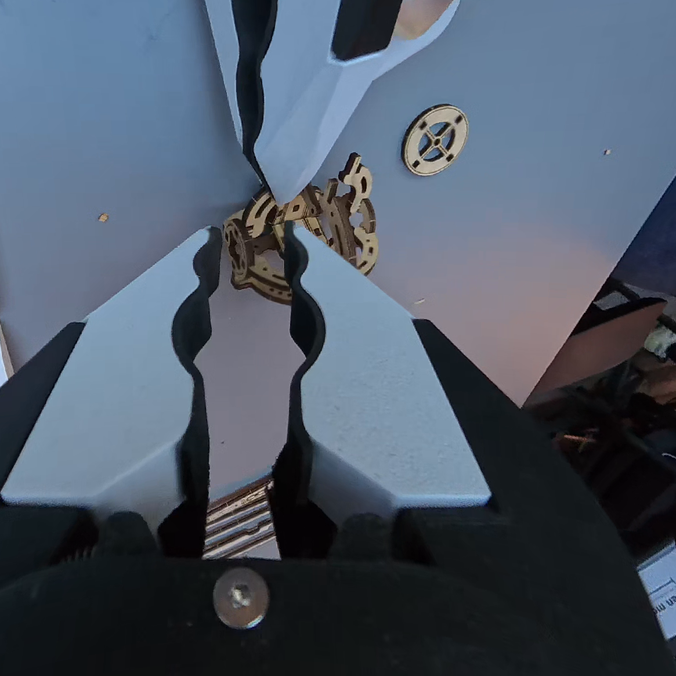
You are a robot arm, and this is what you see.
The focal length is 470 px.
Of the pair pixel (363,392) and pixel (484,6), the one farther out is pixel (484,6).
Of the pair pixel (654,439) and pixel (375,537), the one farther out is pixel (654,439).
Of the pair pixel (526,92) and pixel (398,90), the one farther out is pixel (526,92).
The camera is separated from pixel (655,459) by 171.4 centimeters.
